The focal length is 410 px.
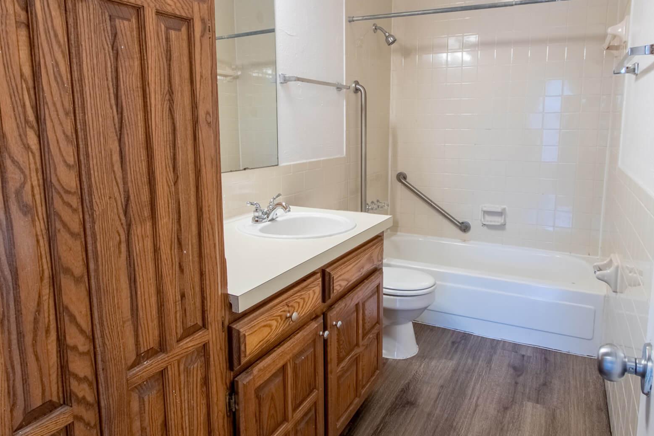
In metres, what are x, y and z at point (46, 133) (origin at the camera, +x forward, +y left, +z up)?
(0.64, 0.42, 0.13)

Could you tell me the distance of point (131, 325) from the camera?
816mm

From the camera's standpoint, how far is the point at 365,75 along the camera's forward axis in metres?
2.77

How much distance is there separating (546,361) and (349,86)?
194 cm

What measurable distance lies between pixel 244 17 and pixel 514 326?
2242mm

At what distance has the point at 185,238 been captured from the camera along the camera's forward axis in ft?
2.94

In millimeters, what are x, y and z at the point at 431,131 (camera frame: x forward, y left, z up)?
(3150, -825, 684)

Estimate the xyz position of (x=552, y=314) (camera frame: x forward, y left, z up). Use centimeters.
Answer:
(236, -130, -54)

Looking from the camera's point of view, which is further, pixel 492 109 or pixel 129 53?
pixel 492 109

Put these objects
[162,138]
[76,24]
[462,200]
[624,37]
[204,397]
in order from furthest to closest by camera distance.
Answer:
[462,200], [624,37], [204,397], [162,138], [76,24]

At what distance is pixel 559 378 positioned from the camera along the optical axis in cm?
214

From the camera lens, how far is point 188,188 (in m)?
0.88

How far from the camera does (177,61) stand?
0.82m

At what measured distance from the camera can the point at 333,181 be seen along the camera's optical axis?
2.50 meters

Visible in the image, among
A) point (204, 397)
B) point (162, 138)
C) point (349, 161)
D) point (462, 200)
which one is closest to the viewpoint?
point (162, 138)

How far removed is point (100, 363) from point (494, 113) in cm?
285

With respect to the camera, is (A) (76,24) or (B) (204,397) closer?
(A) (76,24)

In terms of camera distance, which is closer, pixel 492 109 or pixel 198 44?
pixel 198 44

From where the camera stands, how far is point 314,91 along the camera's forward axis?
224 cm

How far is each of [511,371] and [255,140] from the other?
177cm

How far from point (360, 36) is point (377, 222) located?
1.52 meters

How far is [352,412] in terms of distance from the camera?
172 centimetres

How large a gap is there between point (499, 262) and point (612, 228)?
1.01 metres
